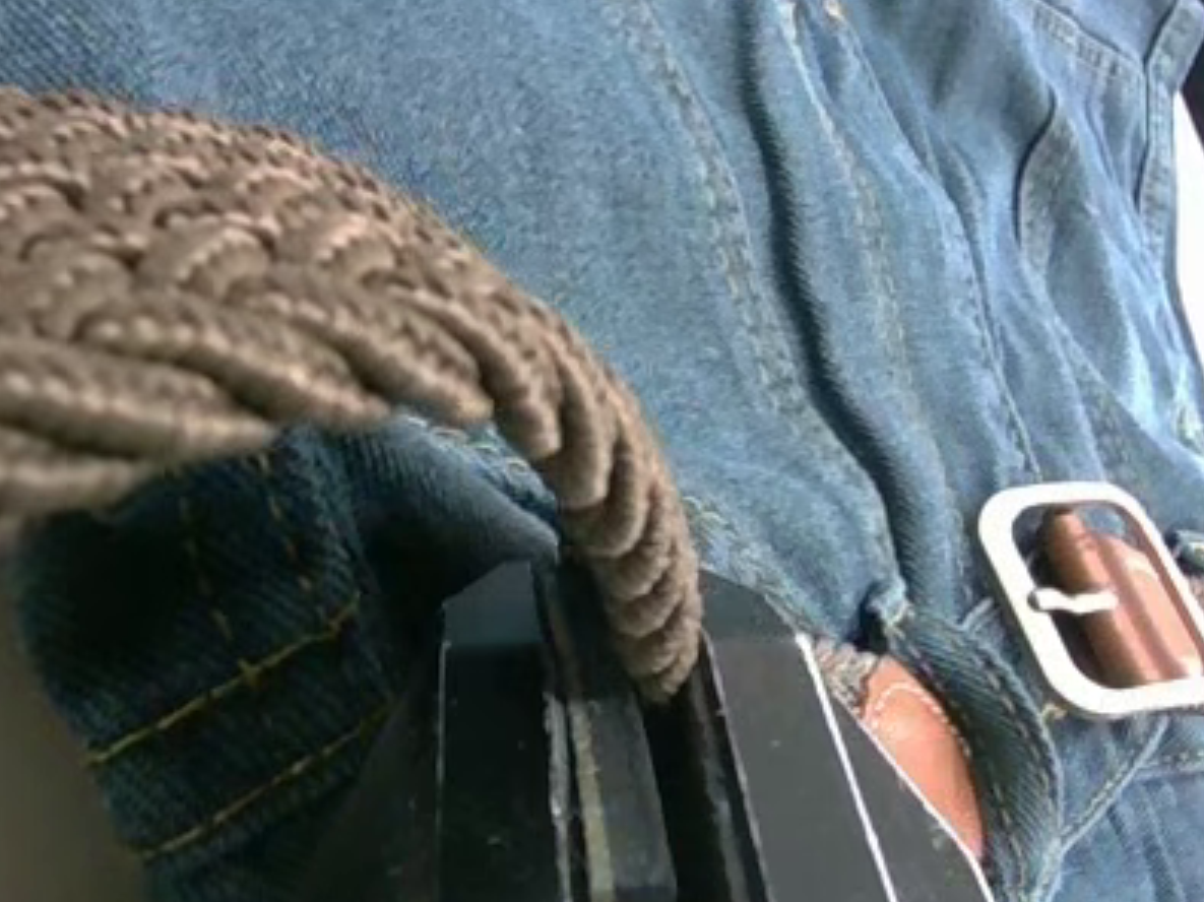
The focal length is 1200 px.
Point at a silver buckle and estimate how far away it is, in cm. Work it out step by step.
Position in the image: (1031, 604)
Edge pixels: (1040, 485), (1159, 712)
Span in the image = √((1159 - 1040)² + (712 - 485)²) = 256 px
True span ≈ 3.9 cm
Depth = focal length × true span / span in the image = 1200 × 3.9 / 256 = 18.3 cm
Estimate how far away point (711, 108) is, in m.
0.177
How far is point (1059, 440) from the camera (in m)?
0.222
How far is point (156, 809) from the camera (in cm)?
8.5
